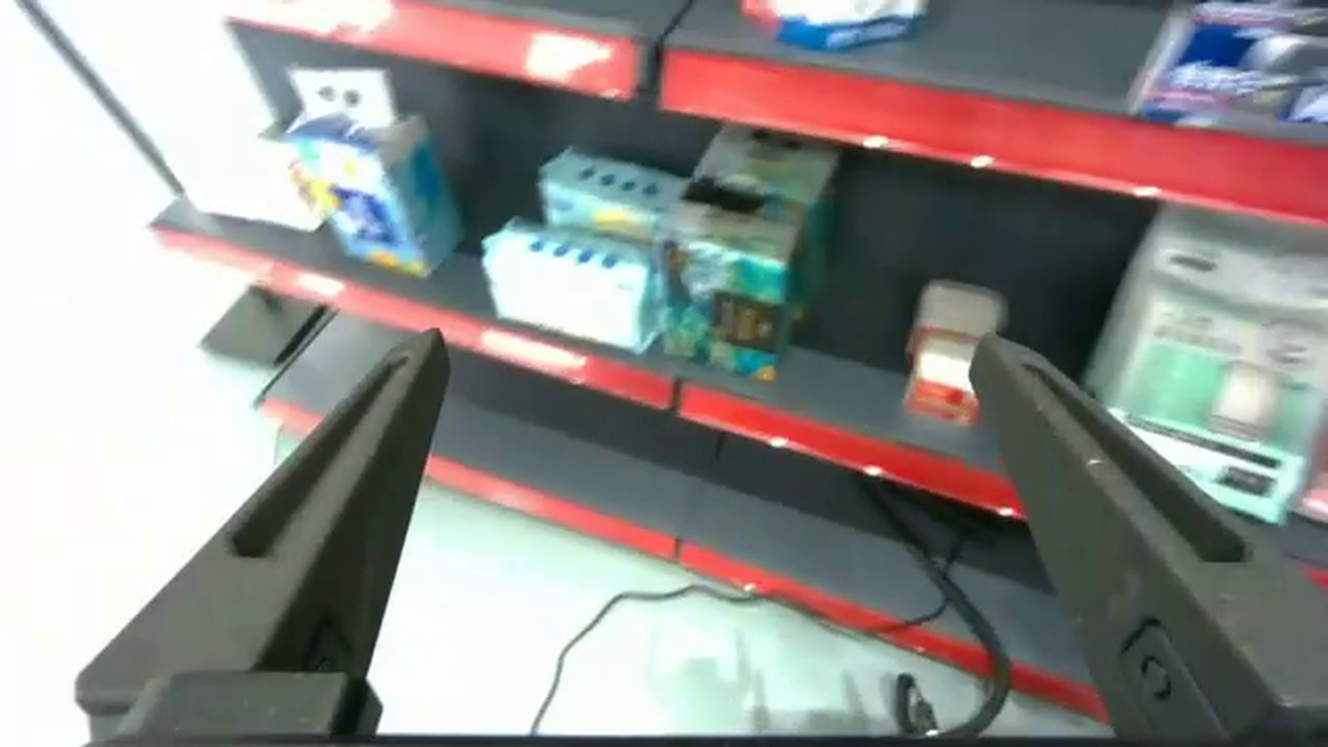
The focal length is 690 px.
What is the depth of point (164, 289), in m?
1.531
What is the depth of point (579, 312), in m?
0.781
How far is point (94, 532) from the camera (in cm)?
124.4
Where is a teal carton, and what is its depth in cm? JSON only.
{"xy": [739, 262], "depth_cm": 64.5}
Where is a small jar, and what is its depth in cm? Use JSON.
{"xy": [953, 355], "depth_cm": 69.8}
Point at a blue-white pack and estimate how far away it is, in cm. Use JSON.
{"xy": [582, 262], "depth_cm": 76.0}
